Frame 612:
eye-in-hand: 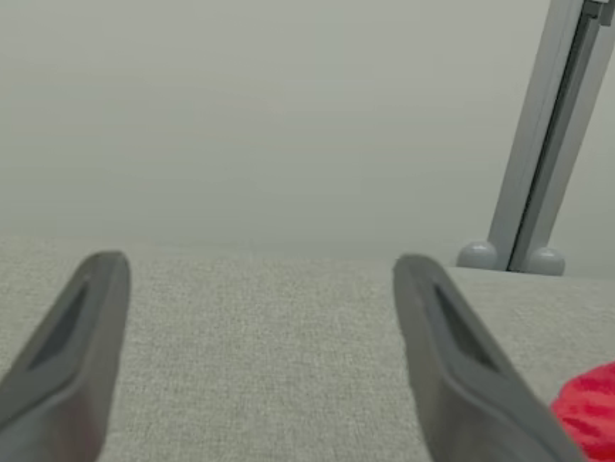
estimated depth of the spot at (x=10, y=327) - 316 millimeters
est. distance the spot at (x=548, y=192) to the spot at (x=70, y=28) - 488 millimeters
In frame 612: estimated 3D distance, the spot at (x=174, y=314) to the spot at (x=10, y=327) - 76 millimeters
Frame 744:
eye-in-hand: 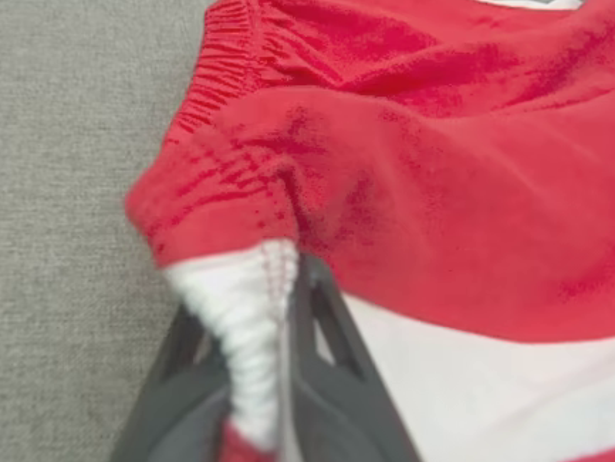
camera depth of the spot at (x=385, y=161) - 153 millimeters
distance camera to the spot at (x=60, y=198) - 184 millimeters
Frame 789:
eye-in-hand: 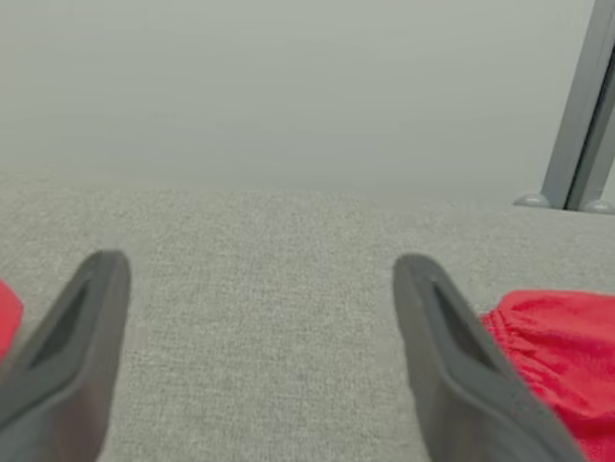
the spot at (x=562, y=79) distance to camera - 683 millimeters
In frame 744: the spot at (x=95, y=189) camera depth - 188 millimeters
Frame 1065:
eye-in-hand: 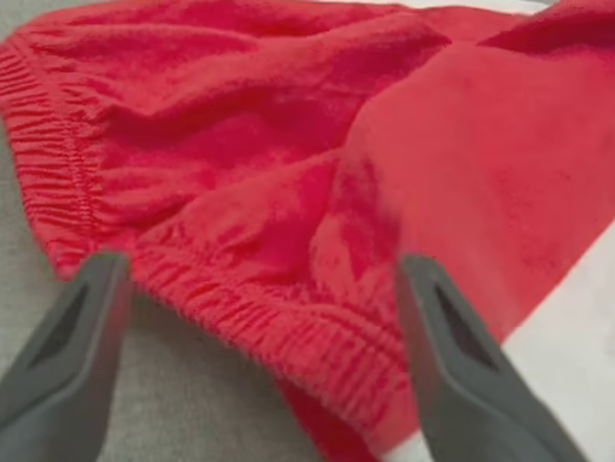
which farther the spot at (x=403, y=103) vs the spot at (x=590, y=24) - The spot at (x=590, y=24)
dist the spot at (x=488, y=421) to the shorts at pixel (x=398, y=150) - 104 millimeters
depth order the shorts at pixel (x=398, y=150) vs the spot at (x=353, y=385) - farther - The shorts at pixel (x=398, y=150)
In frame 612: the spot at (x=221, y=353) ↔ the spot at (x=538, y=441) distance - 251 millimeters
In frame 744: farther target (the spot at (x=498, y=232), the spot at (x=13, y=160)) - The spot at (x=13, y=160)
